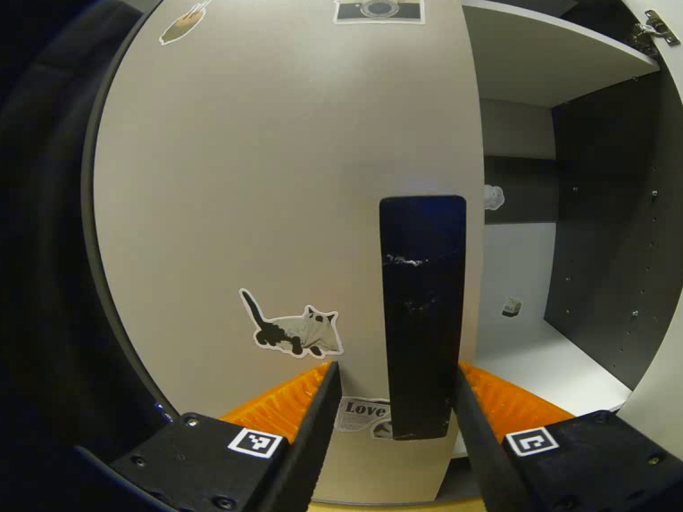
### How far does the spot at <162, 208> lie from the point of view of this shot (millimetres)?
Around 145 millimetres.

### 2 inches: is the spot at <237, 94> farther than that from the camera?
yep

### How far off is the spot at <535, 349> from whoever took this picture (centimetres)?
I'd estimate 32.8 centimetres.

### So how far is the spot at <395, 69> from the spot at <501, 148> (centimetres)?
I'd say 32.1 centimetres.

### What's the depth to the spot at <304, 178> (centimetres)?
That's 12.8 centimetres.

